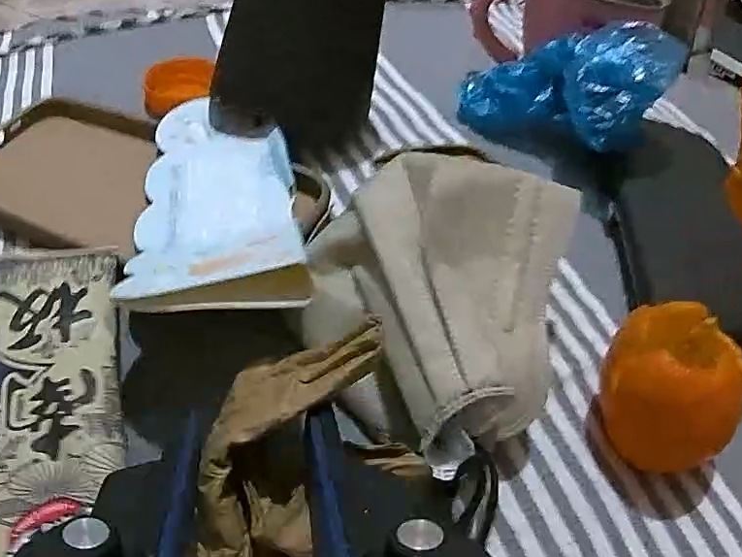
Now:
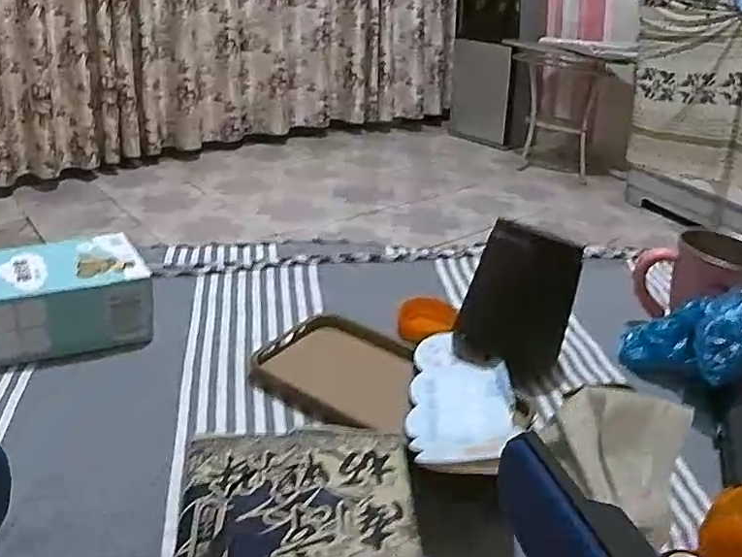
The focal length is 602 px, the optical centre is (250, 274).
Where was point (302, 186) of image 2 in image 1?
out of view
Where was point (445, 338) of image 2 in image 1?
[201, 104]
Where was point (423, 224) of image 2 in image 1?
hidden
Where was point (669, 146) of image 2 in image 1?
out of view
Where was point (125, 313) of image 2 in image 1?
out of view
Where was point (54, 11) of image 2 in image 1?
out of view
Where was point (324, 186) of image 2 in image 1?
out of view
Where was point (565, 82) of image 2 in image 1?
out of view
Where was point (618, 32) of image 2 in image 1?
out of view
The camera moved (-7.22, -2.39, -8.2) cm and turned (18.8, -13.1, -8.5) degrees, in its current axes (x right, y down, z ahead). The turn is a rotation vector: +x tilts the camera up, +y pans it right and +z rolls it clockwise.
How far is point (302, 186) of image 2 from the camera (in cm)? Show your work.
Match in image 1: out of view, so can't triangulate
Depth by eye ~ 211.3 cm
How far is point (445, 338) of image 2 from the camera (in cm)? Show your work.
Match in image 1: (201, 104)
Lens distortion: too large to triangulate
Depth by eye ~ 33.5 cm
